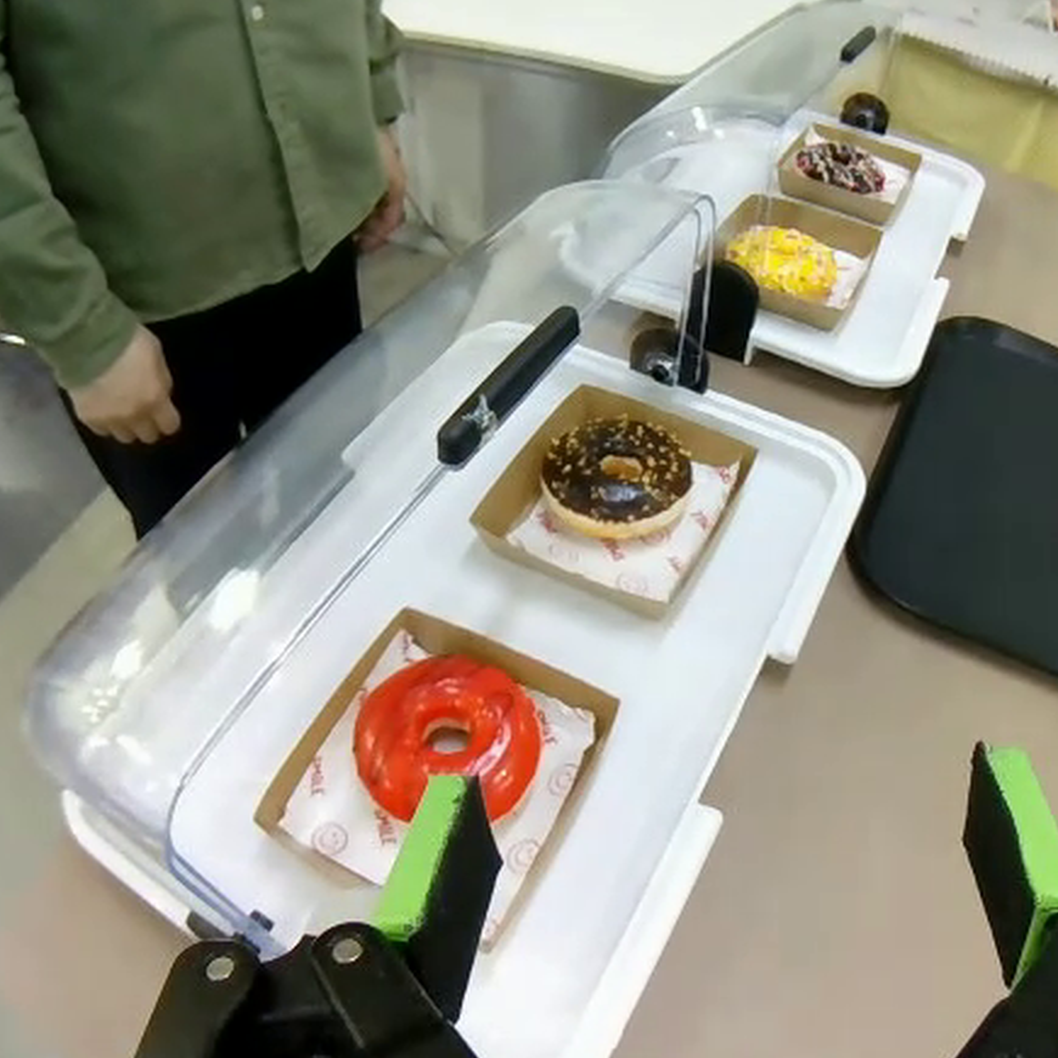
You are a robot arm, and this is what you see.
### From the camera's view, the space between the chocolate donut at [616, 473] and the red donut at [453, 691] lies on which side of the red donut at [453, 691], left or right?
right

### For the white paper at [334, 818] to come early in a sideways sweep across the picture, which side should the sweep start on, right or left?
left

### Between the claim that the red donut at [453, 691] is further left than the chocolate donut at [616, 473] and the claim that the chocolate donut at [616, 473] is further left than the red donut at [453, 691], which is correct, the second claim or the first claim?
the first claim

